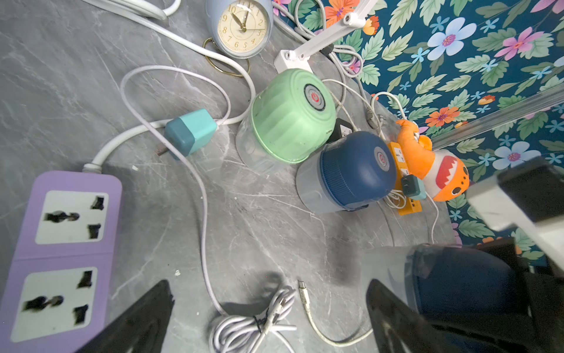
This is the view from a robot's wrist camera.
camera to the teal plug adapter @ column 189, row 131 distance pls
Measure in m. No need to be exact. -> approx. 0.19m
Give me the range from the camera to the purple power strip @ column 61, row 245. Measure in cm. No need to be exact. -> approx. 13cm
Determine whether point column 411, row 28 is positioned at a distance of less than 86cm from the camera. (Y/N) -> Y
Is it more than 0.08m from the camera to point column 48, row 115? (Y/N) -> Y
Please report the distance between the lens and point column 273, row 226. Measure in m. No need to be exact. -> approx. 0.26m
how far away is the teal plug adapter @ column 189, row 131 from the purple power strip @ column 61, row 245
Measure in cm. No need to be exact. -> approx. 12cm
